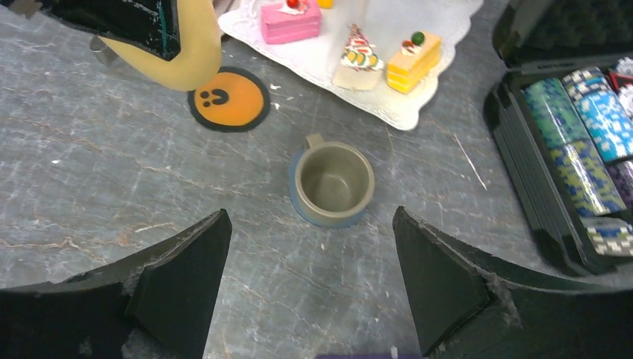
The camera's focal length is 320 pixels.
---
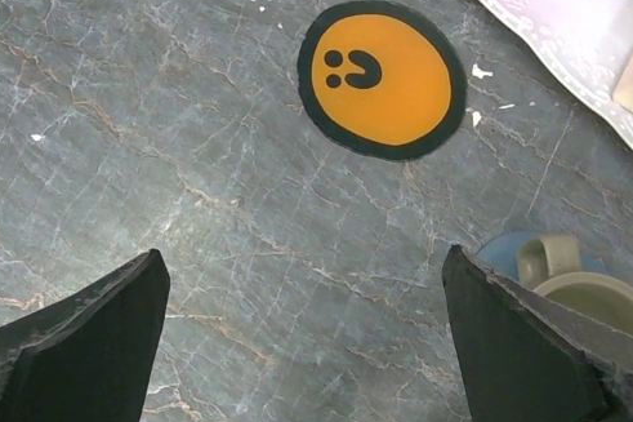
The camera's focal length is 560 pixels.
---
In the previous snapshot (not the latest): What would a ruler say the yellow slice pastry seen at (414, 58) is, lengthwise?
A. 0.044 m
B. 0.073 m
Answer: B.
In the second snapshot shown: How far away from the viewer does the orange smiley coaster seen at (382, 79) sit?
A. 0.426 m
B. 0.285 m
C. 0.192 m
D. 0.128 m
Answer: B.
